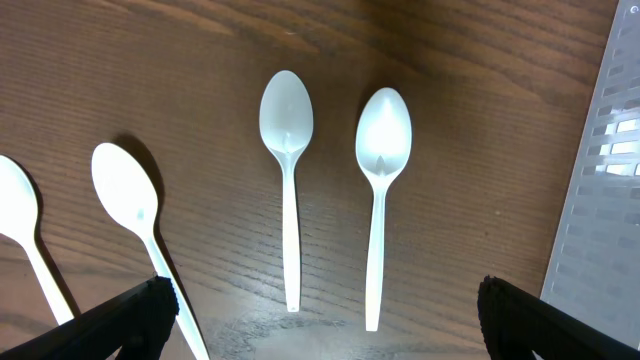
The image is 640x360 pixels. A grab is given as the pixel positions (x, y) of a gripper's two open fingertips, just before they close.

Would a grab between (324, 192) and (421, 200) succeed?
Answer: No

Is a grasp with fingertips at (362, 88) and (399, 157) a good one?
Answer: No

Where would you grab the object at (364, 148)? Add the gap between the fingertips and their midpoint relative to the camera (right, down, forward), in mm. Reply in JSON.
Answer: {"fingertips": [[339, 140], [424, 142]], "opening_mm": 59, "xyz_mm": [42, -27, 226]}

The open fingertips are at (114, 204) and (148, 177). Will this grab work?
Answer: No

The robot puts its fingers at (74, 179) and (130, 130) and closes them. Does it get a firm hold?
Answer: No

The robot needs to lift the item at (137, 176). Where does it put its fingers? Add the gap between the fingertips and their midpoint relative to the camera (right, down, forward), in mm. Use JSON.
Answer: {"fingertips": [[100, 220], [162, 161]], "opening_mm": 62, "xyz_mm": [-135, 7, 229]}

